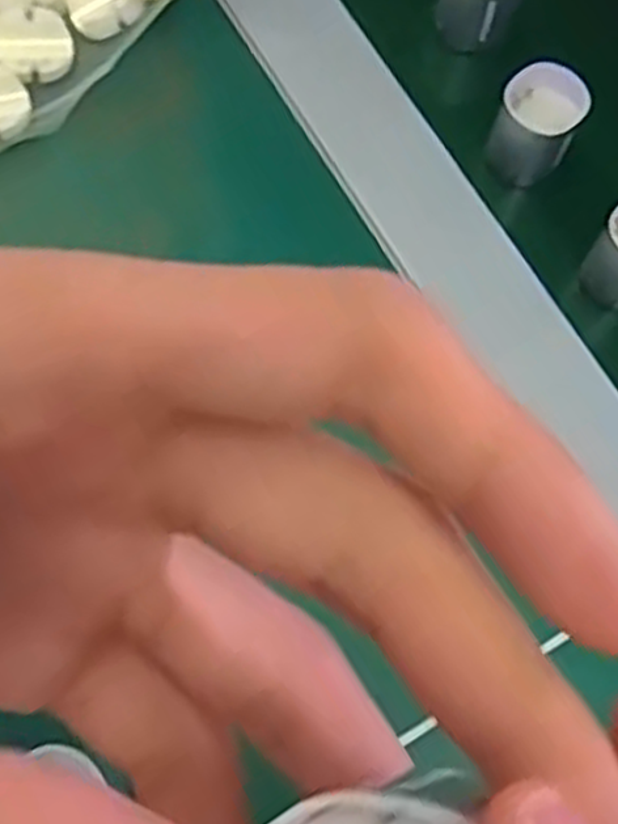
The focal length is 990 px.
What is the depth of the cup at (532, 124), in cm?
36.5
